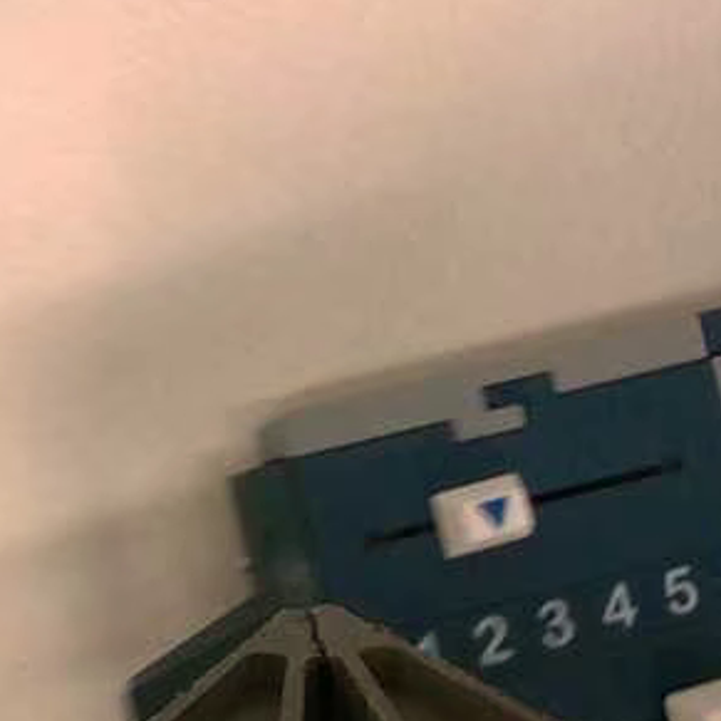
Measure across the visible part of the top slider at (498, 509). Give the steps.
Actual span ≈ 2.1 cm
Edges: (437, 528), (532, 500)
Span in pixels = √((532 − 437)² + (528 − 500)²) = 99 px
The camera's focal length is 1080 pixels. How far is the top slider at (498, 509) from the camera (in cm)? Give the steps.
Distance = focal length × actual span ÷ span in pixels = 1080 × 2.1 ÷ 99 = 22.9 cm
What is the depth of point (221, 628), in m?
0.247
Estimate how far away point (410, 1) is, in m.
0.329
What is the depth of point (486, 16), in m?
0.331
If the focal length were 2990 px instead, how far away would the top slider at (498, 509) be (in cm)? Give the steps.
Distance = focal length × actual span ÷ span in pixels = 2990 × 2.1 ÷ 99 = 63.4 cm
